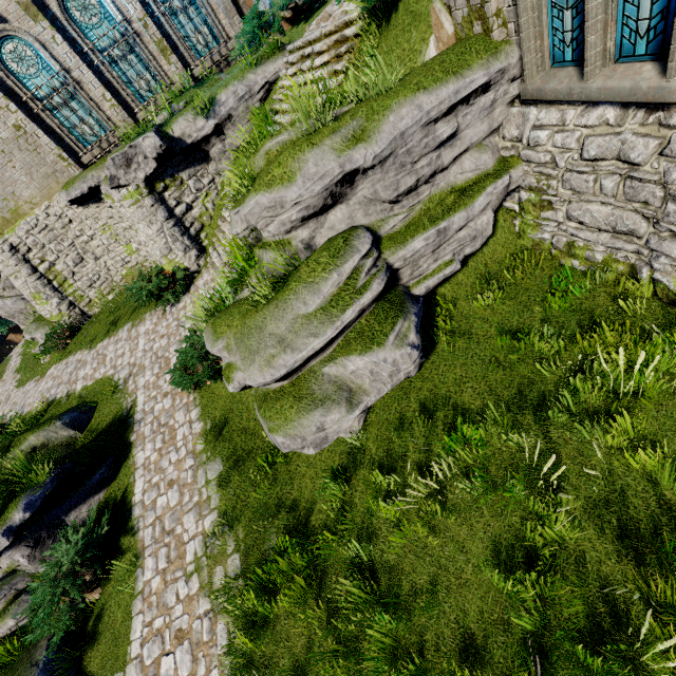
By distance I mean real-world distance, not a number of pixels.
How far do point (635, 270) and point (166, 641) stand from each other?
965cm

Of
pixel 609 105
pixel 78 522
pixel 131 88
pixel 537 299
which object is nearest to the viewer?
pixel 609 105

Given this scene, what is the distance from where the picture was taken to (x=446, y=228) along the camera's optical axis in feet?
19.3

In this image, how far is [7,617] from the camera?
680 cm

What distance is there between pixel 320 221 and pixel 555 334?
14.9 ft

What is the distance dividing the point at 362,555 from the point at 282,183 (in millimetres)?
5927

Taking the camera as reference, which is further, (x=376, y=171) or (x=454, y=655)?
(x=376, y=171)

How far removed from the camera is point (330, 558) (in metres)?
5.36

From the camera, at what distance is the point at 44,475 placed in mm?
7359

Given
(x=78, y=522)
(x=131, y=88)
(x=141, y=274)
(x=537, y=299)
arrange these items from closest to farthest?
(x=537, y=299) → (x=78, y=522) → (x=141, y=274) → (x=131, y=88)

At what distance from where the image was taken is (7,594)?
24.0 feet

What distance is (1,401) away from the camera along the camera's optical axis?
17.9m

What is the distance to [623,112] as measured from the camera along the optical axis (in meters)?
4.52

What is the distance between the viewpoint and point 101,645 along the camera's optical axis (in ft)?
19.7

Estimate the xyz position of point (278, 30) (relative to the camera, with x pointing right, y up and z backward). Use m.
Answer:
(-2.13, 11.01, -12.09)

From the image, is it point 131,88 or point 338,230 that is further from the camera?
point 131,88

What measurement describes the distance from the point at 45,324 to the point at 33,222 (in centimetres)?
471

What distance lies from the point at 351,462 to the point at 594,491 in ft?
11.6

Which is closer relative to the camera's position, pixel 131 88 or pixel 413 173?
pixel 413 173

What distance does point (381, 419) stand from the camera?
635 centimetres

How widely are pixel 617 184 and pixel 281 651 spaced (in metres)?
8.23

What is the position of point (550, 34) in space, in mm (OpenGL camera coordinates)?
(3072, 4383, -4879)

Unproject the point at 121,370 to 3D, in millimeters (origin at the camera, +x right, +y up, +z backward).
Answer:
(-7229, -1078, -11312)
